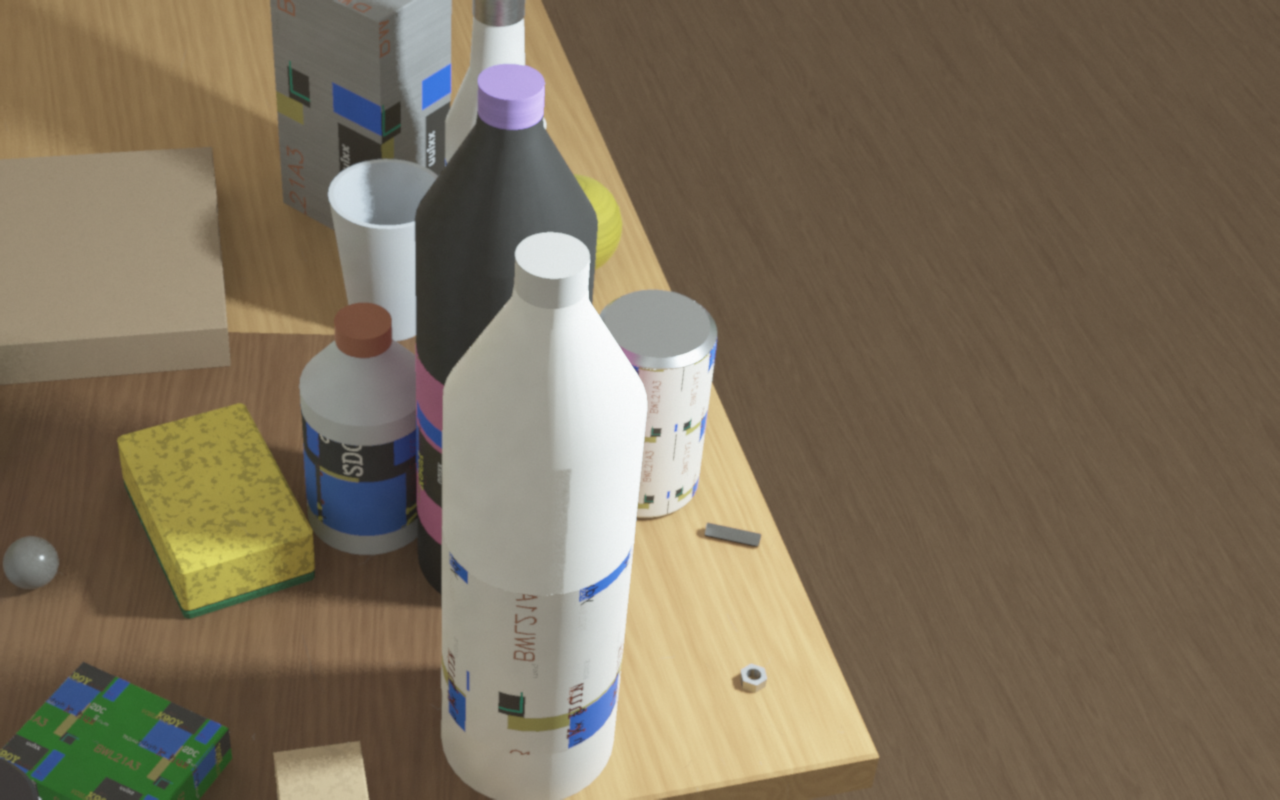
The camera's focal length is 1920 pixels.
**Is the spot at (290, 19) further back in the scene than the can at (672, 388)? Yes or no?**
Yes

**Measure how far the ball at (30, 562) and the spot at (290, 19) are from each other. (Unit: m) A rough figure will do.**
0.38

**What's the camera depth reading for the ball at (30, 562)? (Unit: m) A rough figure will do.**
1.01

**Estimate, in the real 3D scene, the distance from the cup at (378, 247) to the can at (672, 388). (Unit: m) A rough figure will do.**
0.22

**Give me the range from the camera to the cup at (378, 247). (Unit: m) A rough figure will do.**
1.14

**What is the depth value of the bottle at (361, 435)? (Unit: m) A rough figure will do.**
1.01

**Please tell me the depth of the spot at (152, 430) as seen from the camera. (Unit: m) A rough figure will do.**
1.07

